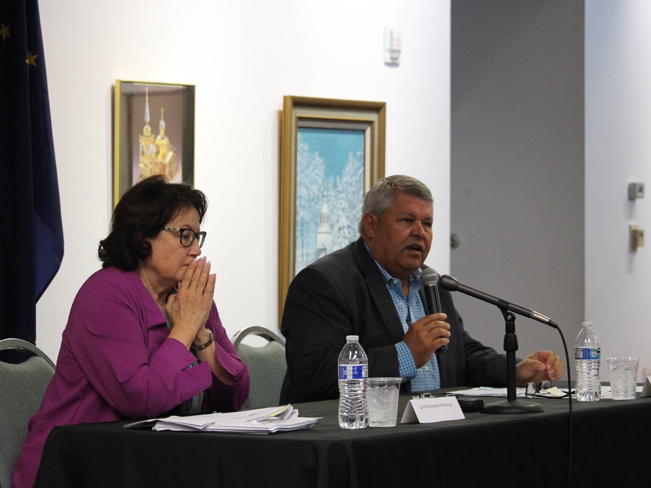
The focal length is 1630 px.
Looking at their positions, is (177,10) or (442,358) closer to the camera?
(442,358)

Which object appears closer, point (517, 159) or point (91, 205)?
point (91, 205)

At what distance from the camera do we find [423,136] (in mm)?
8481

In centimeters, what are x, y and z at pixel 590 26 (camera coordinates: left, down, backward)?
(-176, -145, -1084)

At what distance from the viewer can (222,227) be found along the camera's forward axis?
24.7 ft

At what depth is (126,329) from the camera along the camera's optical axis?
3979 mm

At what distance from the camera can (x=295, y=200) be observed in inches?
307

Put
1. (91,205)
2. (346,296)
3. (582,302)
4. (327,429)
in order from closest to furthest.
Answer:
(327,429) < (346,296) < (91,205) < (582,302)

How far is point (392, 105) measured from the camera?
328 inches

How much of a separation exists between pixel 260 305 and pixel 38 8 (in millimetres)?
1925

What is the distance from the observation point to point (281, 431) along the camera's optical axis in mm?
3407

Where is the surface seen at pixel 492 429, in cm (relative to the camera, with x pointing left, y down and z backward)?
(-39, 43, -377)

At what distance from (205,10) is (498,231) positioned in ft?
15.9

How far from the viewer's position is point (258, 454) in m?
3.19

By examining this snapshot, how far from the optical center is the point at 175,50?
7361 millimetres

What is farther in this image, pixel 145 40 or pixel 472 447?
pixel 145 40

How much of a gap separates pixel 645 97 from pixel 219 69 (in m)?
4.91

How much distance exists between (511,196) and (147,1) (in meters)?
4.98

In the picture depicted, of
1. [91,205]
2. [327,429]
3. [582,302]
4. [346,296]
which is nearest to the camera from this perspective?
[327,429]

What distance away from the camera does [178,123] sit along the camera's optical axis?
732 cm

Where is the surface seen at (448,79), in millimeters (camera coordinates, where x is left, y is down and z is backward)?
(-653, -874, -8628)

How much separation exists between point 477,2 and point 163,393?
28.2ft

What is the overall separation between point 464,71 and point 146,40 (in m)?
5.27
